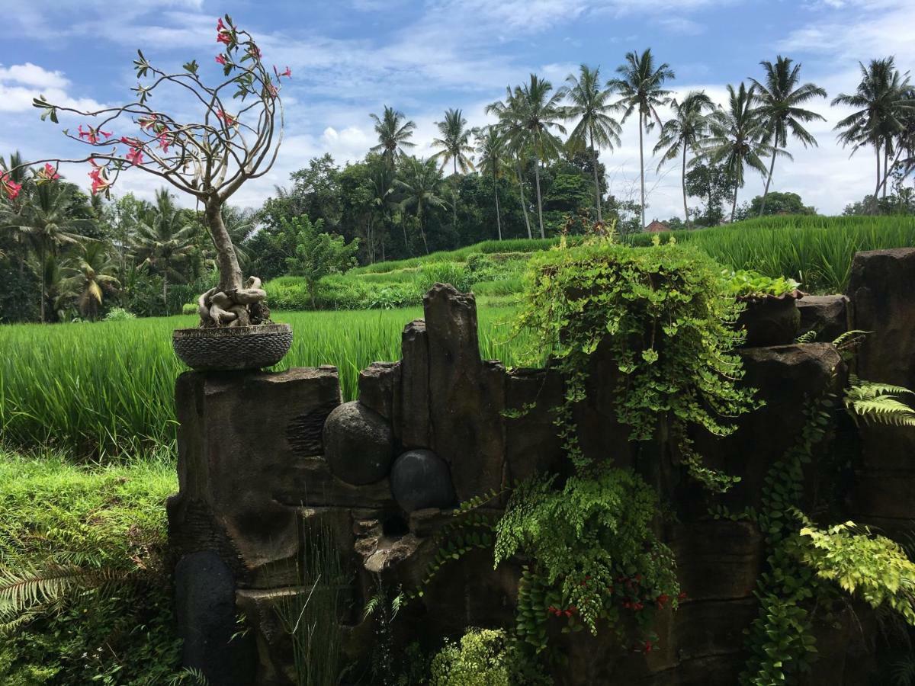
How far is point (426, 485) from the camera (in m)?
2.50
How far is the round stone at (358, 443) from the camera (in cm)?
255.7
